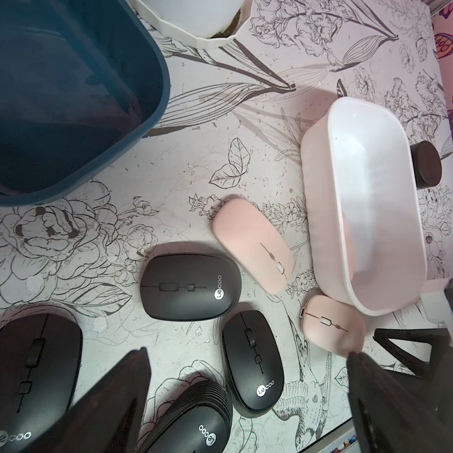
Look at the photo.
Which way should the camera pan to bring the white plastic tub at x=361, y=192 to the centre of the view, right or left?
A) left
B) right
B) right
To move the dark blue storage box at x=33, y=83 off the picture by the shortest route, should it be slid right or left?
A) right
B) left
B) left
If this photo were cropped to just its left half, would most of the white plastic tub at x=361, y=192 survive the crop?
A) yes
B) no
B) no
